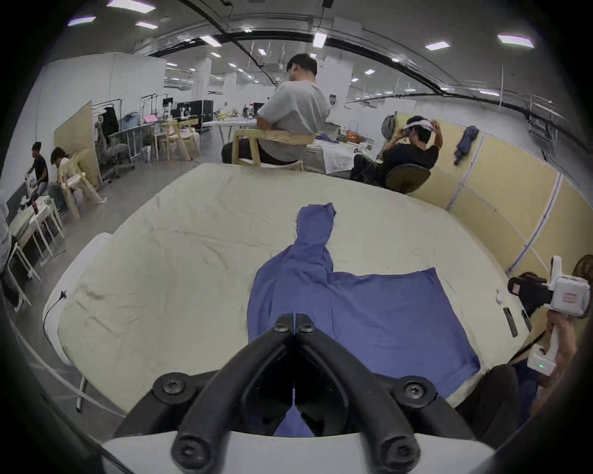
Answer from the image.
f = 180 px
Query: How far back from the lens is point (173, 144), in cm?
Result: around 227.5 centimeters
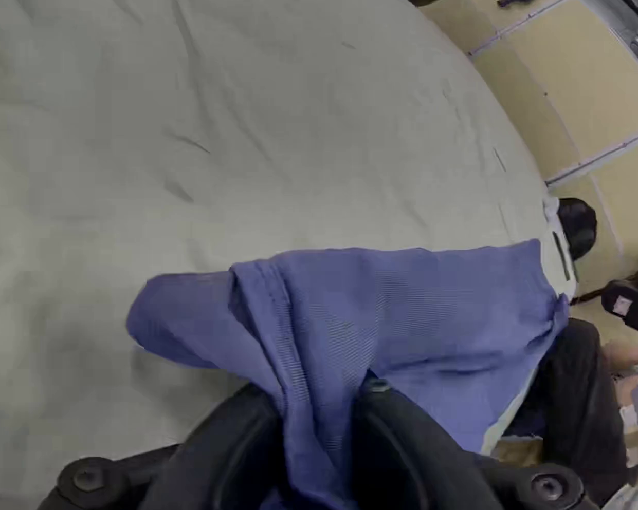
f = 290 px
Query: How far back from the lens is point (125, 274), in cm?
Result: around 9.8 centimeters
